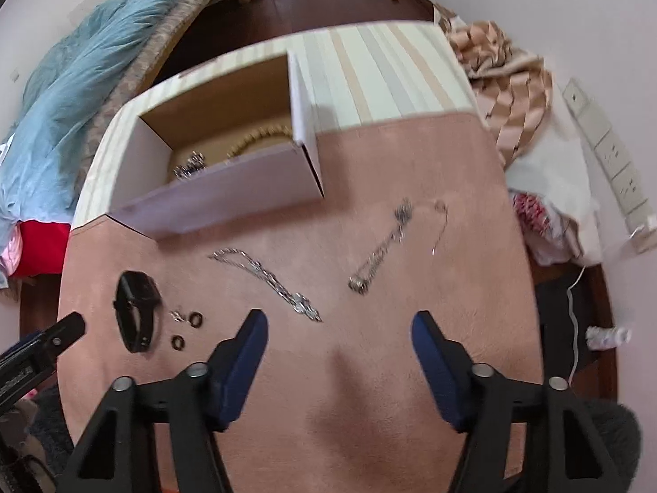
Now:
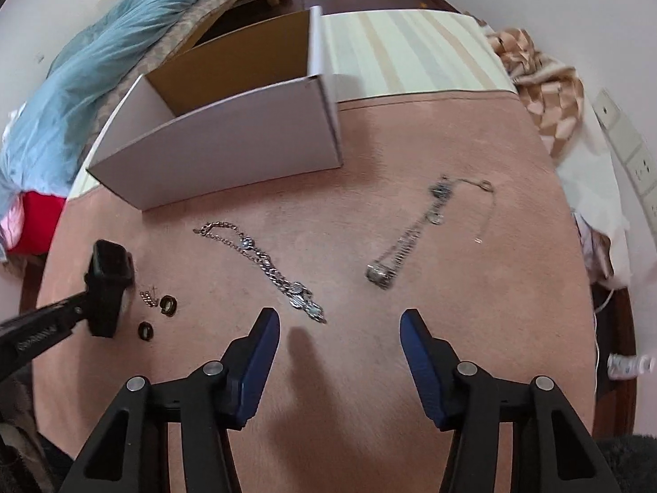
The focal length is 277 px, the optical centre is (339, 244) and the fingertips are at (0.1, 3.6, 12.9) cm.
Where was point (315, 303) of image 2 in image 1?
[312, 308]
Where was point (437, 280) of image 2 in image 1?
[402, 285]
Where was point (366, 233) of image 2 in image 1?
[346, 251]
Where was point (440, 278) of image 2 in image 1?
[404, 283]
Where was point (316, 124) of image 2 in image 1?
[302, 173]
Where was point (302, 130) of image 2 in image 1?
[291, 178]
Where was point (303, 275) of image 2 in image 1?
[301, 287]
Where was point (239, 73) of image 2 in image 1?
[228, 112]
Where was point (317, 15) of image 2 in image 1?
[294, 66]
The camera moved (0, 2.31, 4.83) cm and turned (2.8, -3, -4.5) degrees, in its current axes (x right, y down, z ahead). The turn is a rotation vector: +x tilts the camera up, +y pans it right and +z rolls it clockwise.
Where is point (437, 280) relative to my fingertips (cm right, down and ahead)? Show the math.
Same point in image 1: (402, 285)
Lens distortion: small
Corrected for the turn = (402, 285) rotated by (-2.8, 3, 4.5) degrees = (414, 305)
Shift in y = 305 - 280 = 25 px
Pixels from centre = 305 - 244 = 61 px
Depth = (focal length · move down - pixels from centre · move ahead) / shift = (277 · 2.31 - 61 · 4.83) / 25 = (639.87 - 294.63) / 25 = 345.24 / 25 = 13.8 cm
Right of the camera ≈ 5.1 cm
Down from the camera ≈ 1.9 cm
From the fingertips = (right, down, depth) - fingertips = (5.1, 1.9, 13.8) - (0.1, 3.6, 12.9) = (5.0, -1.7, 0.9) cm
Between the fingers? no
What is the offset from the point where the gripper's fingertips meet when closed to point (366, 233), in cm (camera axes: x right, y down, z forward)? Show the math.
Same point in image 1: (346, 251)
Lens distortion: small
Corrected for the turn = (346, 251) rotated by (-2.8, 3, 4.5) degrees = (359, 266)
Shift in y = 266 - 233 = 33 px
Pixels from centre = 266 - 244 = 22 px
Depth = (focal length · move down - pixels from centre · move ahead) / shift = (277 · 2.31 - 22 · 4.83) / 33 = (639.87 - 106.26) / 33 = 533.61 / 33 = 16.2 cm
Right of the camera = (x - centre x) · depth / focal length = (366 - 339) · 16.2 / 277 = 1.6 cm
Down from the camera = (y - centre y) · depth / focal length = (233 - 244) · 16.2 / 277 = -0.6 cm
From the fingertips = (right, down, depth) - fingertips = (1.6, -0.6, 16.2) - (0.1, 3.6, 12.9) = (1.5, -4.2, 3.3) cm
Between the fingers? no
